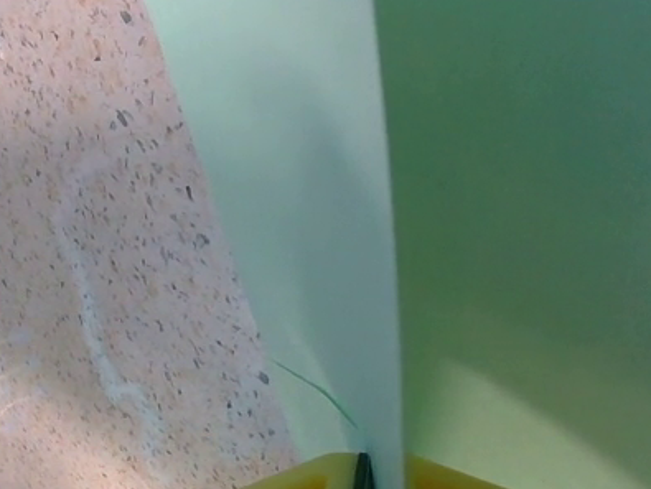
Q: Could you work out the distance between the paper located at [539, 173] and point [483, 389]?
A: roughly 3.6 cm
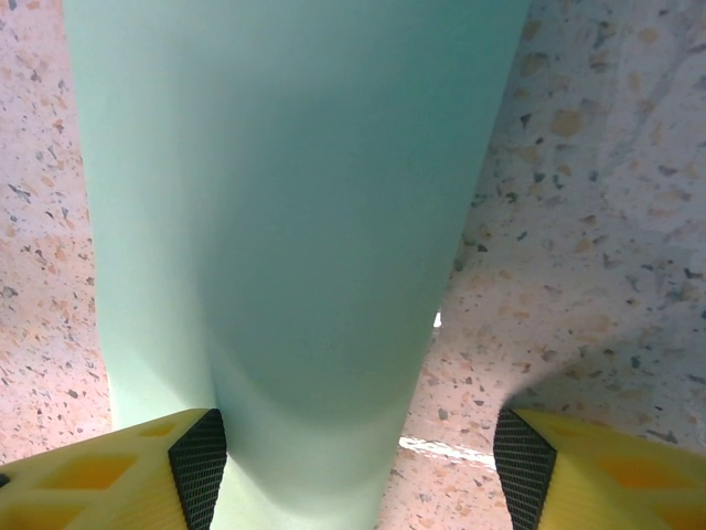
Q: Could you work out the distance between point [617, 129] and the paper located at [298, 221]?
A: roughly 5.2 cm
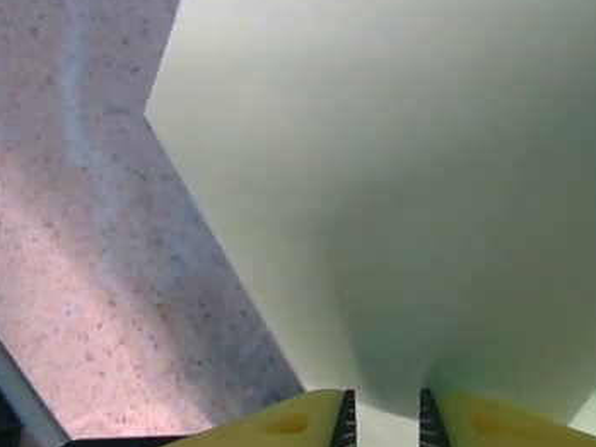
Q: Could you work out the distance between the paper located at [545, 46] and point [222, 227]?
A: roughly 9.4 cm
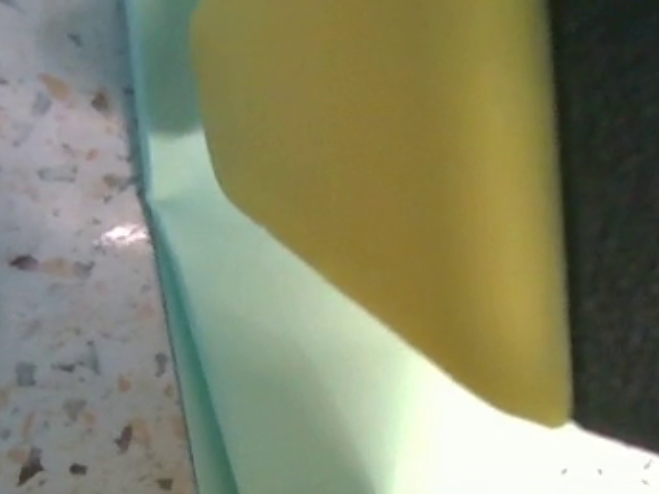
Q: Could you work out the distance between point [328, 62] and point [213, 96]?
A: roughly 1.9 cm
